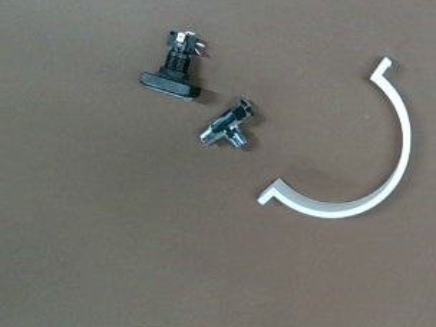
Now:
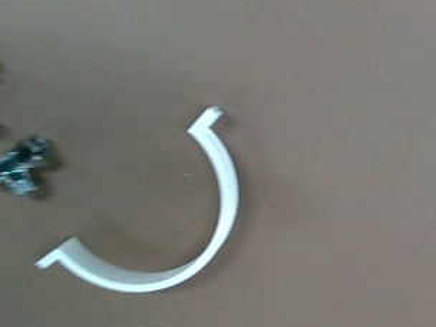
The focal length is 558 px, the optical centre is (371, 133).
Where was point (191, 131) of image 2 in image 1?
[368, 80]
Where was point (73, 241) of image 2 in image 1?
[280, 181]
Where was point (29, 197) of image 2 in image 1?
[242, 148]
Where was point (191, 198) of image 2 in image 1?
[372, 136]
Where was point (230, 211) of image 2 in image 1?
[407, 144]
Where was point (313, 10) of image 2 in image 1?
out of view
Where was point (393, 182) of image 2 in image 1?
out of view
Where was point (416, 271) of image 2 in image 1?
out of view
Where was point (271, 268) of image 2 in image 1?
out of view
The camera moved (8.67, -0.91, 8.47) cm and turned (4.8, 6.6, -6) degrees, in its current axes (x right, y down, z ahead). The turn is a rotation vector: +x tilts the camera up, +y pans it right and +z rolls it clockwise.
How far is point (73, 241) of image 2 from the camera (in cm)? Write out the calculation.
Match in image 1: (280, 181)
Lens distortion: small
Corrected for the turn = (280, 181) rotated by (-4.8, -6.6, 6) degrees = (204, 217)
Parallax in x = 204 - 73 = 131 px
Pixels from centre = 204 - 371 = -167 px
Depth = (focal length · move right - pixels from centre · move ahead) / parallax = (558 · 8.67 - (-167) · 8.47) / 131 = (4837.86 - (-1414.49)) / 131 = 6252.35 / 131 = 47.7 cm
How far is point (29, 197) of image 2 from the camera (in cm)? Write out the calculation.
Match in image 1: (242, 148)
Lens distortion: small
Corrected for the turn = (242, 148) rotated by (-4.8, -6.6, 6) degrees = (168, 179)
Parallax in x = 168 - 29 = 139 px
Pixels from centre = 168 - 371 = -203 px
Depth = (focal length · move right - pixels from centre · move ahead) / parallax = (558 · 8.67 - (-203) · 8.47) / 139 = (4837.86 - (-1719.41)) / 139 = 6557.27 / 139 = 47.2 cm
